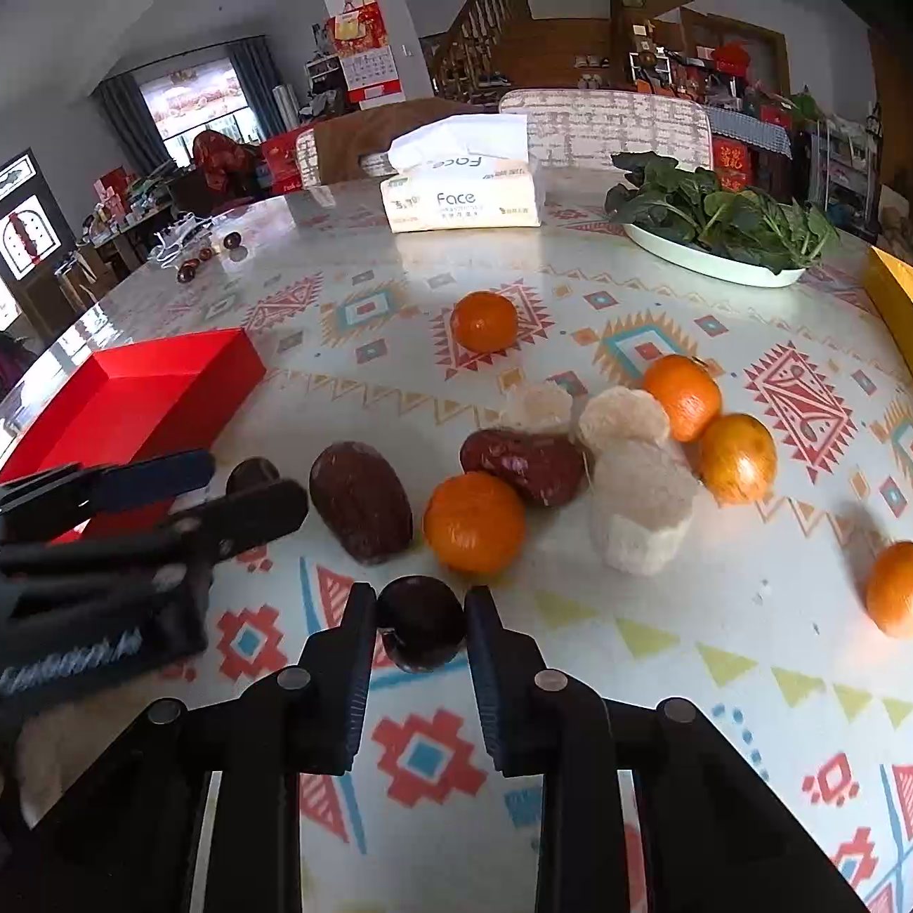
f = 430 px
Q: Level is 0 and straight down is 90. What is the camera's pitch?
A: 49 deg
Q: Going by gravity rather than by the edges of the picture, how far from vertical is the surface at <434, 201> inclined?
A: 4 deg
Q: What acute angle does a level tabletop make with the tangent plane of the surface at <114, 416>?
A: 0 deg
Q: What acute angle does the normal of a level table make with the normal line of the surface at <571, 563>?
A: 0 deg
